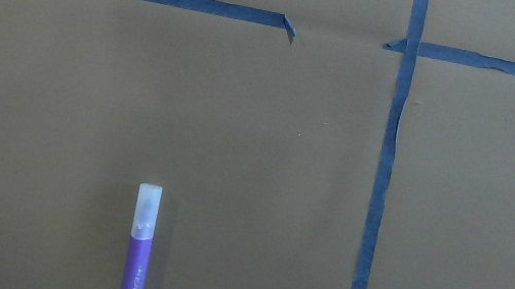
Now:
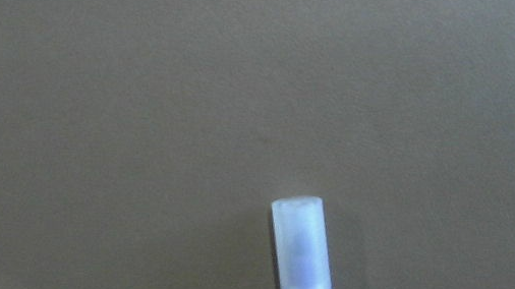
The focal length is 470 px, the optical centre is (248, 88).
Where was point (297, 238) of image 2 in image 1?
[146, 201]
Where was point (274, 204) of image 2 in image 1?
[141, 184]
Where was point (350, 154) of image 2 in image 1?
[183, 172]
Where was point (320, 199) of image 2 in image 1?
[161, 188]
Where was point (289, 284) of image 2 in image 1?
[136, 219]
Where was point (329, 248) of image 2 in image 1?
[161, 211]
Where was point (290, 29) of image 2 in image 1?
[173, 110]
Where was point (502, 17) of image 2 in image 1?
[267, 132]
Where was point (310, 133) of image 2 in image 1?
[168, 158]
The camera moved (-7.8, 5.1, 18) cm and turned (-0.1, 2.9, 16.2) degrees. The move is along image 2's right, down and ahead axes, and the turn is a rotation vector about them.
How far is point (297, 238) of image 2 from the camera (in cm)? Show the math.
In image 1: (146, 201)
Lens distortion: small
With the camera's turn undone = (146, 201) rotated by (0.1, -2.9, -16.2) degrees = (157, 229)
Disparity in x = 157 - 297 = -140 px
Pixels from centre = 157 - 248 = -91 px
Depth = (focal length * move right - pixels from centre * move ahead) / disparity = (470 * (-7.8) - (-91) * 18) / (-140) = (-3666 - (-1638)) / (-140) = -2028 / (-140) = 14.5 cm
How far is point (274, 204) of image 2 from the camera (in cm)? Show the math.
In image 1: (141, 184)
Lens distortion: small
With the camera's turn undone = (141, 184) rotated by (0.1, -2.9, -16.2) degrees = (147, 214)
Disparity in x = 147 - 274 = -127 px
Pixels from centre = 147 - 248 = -101 px
Depth = (focal length * move right - pixels from centre * move ahead) / disparity = (470 * (-7.8) - (-101) * 18) / (-127) = (-3666 - (-1818)) / (-127) = -1848 / (-127) = 14.6 cm
